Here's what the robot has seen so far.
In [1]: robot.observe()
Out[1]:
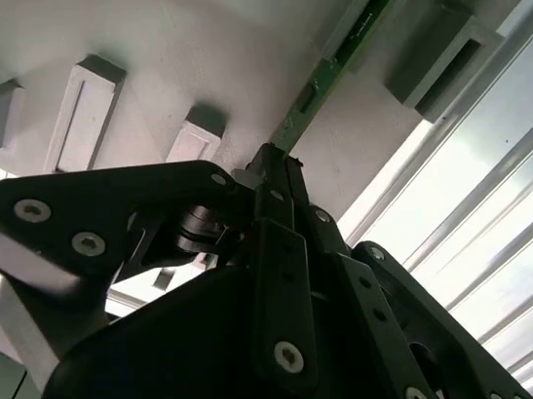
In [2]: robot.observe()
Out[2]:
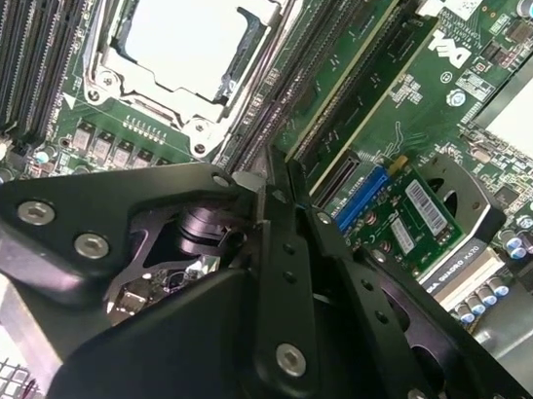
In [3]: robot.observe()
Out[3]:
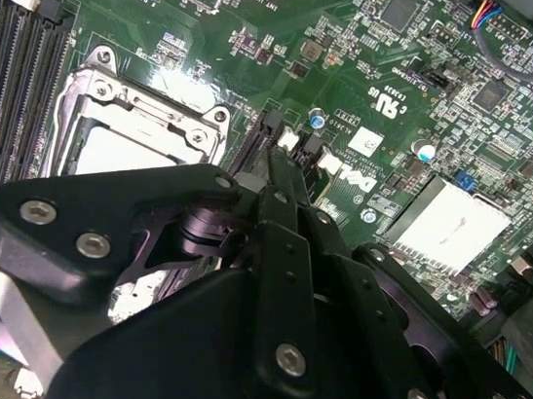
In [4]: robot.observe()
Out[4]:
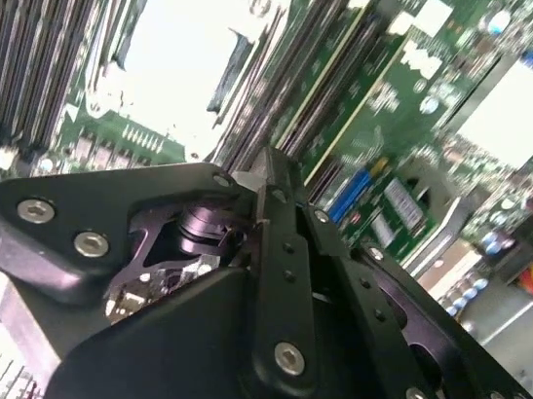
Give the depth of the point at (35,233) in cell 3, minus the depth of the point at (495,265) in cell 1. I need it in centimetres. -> -15.6 cm
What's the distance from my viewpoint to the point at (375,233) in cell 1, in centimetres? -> 21.1 cm
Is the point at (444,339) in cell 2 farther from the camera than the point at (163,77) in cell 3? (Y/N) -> N
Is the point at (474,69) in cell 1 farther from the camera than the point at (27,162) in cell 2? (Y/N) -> N
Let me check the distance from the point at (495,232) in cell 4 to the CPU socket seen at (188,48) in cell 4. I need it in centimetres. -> 20.3 cm
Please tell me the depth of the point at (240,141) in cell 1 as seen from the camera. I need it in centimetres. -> 17.4 cm
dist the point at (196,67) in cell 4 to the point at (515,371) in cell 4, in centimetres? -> 24.2 cm
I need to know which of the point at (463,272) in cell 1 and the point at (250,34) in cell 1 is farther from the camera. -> the point at (463,272) in cell 1
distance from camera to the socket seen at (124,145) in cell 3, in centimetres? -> 17.5 cm
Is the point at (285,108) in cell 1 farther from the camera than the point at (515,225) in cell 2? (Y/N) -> N
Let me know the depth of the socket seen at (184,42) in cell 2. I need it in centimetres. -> 16.0 cm
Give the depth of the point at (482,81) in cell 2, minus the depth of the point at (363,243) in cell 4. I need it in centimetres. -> 5.0 cm
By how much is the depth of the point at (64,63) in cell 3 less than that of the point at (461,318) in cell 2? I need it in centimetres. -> 8.7 cm
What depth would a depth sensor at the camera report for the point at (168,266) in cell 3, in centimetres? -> 10.5 cm
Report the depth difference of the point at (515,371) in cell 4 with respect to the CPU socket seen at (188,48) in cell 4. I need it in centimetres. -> 5.2 cm
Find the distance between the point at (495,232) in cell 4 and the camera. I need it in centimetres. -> 23.4 cm
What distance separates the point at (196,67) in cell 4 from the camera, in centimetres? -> 17.8 cm
